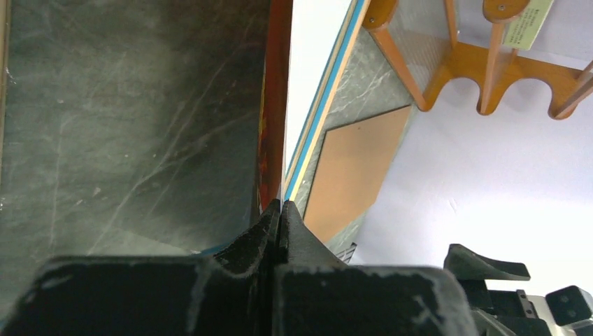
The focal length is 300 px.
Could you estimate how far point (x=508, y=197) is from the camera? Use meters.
0.788
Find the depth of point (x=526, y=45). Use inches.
15.6
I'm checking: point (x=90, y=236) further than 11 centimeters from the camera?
Yep
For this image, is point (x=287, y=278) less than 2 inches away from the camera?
Yep
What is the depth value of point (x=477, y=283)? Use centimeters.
40.2
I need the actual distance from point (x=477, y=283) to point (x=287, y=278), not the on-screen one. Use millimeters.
465
